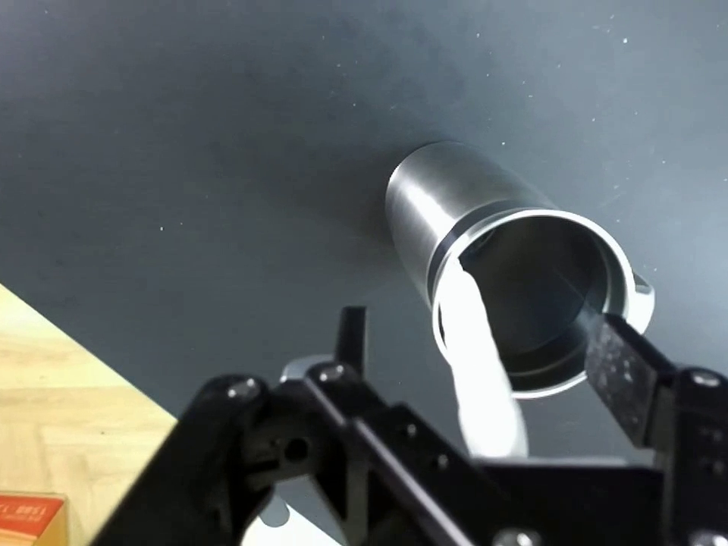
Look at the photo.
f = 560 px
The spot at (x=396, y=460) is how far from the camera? About 8.6 centimetres.
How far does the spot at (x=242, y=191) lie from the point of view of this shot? About 44.0 centimetres.
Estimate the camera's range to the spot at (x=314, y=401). About 11.3 centimetres.
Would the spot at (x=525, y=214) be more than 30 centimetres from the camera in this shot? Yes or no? No.
